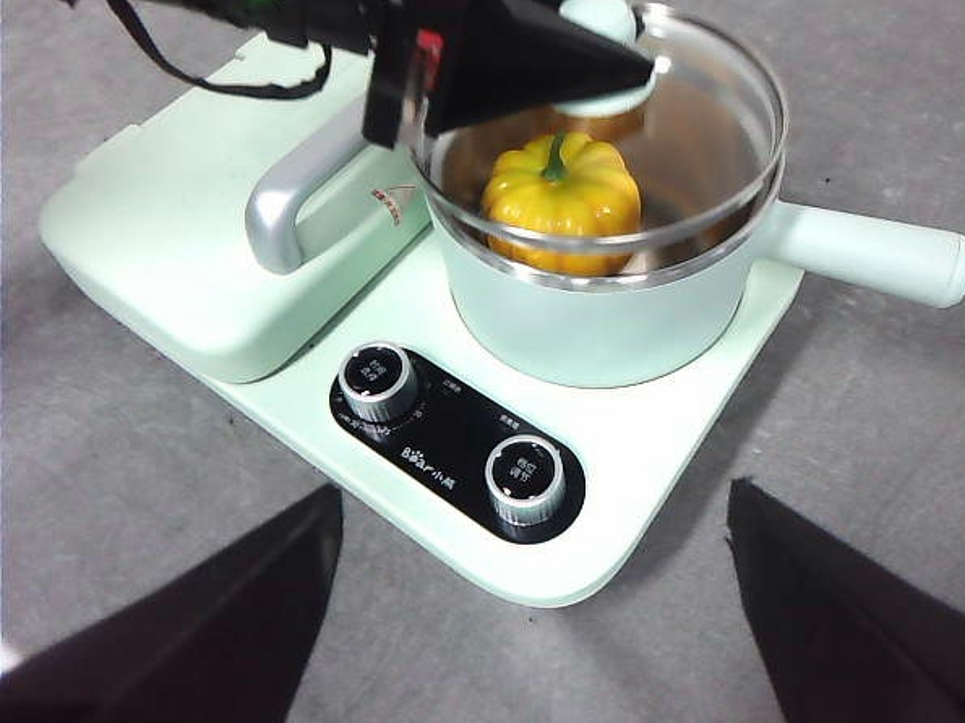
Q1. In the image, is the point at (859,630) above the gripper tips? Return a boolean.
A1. False.

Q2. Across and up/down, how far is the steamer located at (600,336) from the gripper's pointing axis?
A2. 2.9cm to the right, 4.2cm down.

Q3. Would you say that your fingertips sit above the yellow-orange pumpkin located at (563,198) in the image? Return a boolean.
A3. False.

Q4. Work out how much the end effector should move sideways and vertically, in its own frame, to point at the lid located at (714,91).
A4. 8.2cm to the right, 5.4cm up.

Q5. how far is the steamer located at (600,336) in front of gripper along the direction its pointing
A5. About 18.4cm.

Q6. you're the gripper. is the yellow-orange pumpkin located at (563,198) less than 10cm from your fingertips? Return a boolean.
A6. False

